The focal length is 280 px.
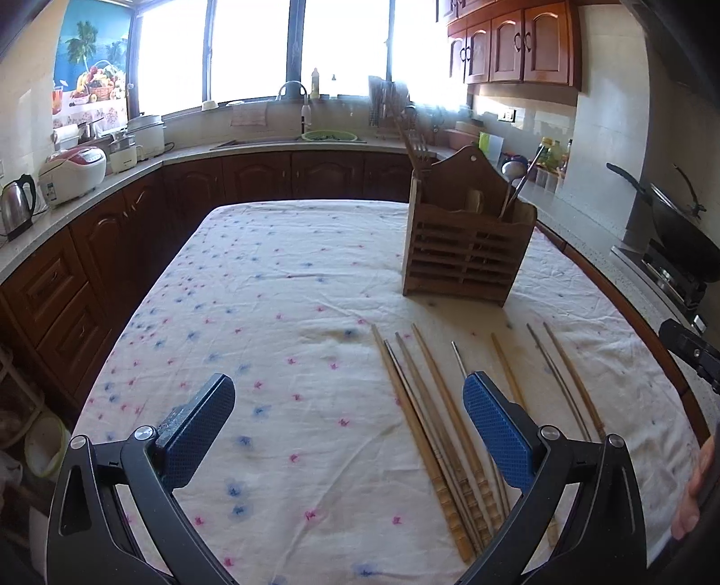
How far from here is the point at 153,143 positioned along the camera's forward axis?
123.0 centimetres

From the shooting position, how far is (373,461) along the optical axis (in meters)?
0.175

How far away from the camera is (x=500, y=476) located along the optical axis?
0.511ft

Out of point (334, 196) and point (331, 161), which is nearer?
point (331, 161)

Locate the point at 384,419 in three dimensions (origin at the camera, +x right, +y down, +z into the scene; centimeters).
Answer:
(3.0, 9.8, 20.4)

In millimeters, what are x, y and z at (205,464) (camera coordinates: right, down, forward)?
(-104, 125, 159)

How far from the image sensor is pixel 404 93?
1.333 metres

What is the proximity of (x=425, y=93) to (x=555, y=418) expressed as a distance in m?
2.133

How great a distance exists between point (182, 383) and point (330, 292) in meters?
0.196

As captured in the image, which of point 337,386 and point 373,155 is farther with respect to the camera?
point 373,155

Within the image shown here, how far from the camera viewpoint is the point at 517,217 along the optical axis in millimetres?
288

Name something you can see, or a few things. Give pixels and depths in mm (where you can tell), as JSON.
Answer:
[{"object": "wooden utensil holder", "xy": [467, 252], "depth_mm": 292}, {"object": "kettle", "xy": [16, 205]}, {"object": "sink", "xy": [288, 140]}, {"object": "rice cooker", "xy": [74, 173]}, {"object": "white cloth", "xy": [278, 288], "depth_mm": 336}, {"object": "wok", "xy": [684, 234]}]

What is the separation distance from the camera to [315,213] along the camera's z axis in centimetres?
53.6

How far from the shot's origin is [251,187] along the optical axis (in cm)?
126.5

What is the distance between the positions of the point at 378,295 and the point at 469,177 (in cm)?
18.7

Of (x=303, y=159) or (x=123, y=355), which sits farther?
(x=303, y=159)

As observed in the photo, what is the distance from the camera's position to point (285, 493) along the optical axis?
0.151 metres

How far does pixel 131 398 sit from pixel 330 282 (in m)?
0.266
